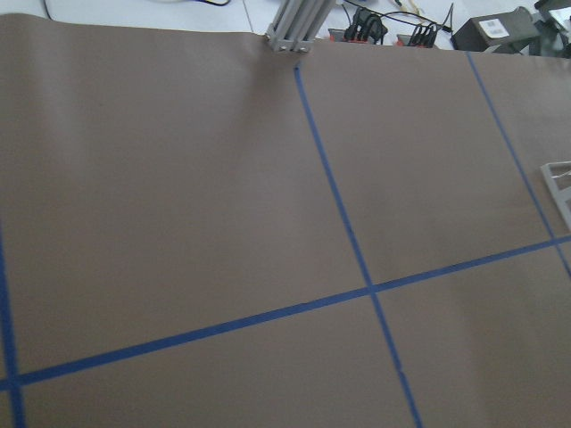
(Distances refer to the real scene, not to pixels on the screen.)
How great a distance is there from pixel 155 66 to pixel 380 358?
1.536 feet

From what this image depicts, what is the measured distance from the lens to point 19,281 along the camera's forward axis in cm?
40.0

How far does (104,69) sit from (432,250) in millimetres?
501

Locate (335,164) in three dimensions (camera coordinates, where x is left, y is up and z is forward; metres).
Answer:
(-0.070, 0.074, 0.591)

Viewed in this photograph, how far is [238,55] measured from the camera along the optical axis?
59.6cm

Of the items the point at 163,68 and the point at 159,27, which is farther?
the point at 159,27

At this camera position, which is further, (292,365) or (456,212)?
(456,212)

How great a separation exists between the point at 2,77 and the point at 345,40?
0.585m

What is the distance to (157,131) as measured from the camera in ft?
1.670

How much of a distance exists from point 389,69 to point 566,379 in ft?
1.814

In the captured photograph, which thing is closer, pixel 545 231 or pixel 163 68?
pixel 163 68

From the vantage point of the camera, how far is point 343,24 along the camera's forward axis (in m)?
0.826

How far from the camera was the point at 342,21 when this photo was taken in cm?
82.9

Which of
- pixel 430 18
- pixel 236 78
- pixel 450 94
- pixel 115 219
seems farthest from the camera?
pixel 430 18

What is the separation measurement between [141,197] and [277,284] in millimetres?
187

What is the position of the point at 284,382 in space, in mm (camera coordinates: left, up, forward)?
(2, -183, 459)

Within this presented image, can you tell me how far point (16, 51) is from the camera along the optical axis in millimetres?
477

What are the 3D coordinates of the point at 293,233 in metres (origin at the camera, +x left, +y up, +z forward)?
(-0.010, -0.021, 0.528)

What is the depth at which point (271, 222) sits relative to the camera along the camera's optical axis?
523 millimetres

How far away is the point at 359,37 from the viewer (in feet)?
2.674

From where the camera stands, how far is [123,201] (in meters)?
0.464

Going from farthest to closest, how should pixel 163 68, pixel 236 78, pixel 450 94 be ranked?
1. pixel 450 94
2. pixel 236 78
3. pixel 163 68

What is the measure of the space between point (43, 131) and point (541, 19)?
4.058 ft
